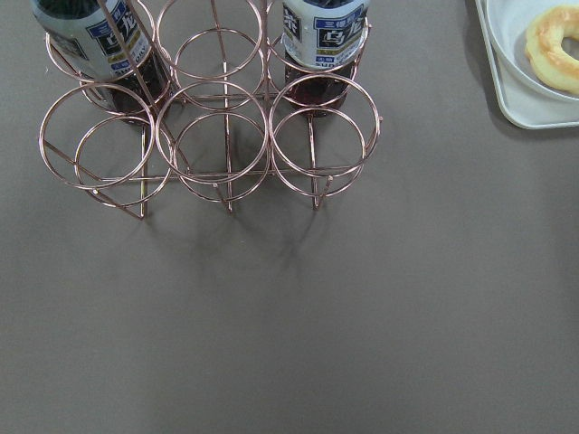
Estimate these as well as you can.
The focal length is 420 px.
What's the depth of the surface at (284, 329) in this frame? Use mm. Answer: About 403 mm.
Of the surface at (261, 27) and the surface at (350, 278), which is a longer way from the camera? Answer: My answer is the surface at (350, 278).
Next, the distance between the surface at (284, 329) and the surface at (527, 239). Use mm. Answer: Close to 263 mm.
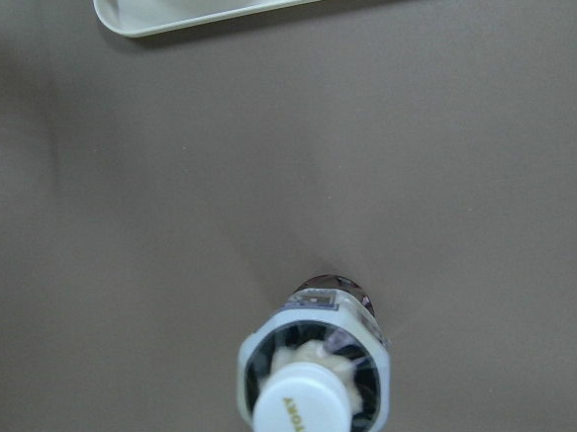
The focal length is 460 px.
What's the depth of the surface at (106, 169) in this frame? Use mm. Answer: About 376 mm.
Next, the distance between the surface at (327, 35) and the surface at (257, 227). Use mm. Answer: Close to 160 mm.
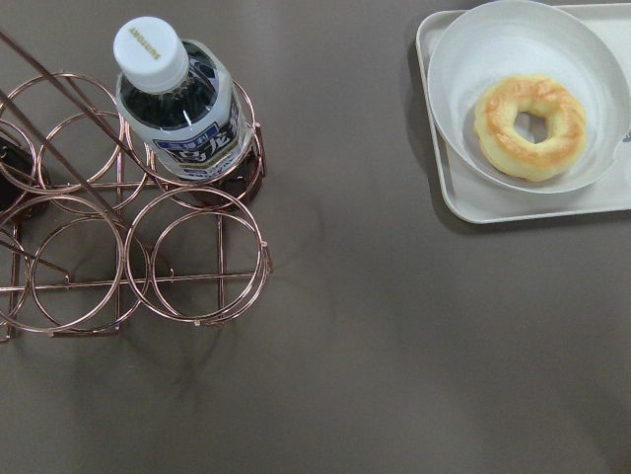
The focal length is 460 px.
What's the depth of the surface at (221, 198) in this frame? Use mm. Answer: About 365 mm.
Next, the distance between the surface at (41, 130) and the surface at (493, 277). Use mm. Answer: Close to 432 mm.
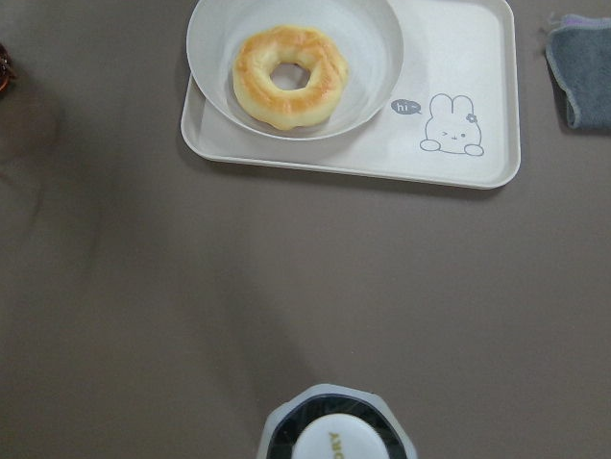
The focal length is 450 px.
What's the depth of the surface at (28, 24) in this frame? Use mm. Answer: About 431 mm.
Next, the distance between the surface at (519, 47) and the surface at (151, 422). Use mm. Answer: Close to 481 mm.
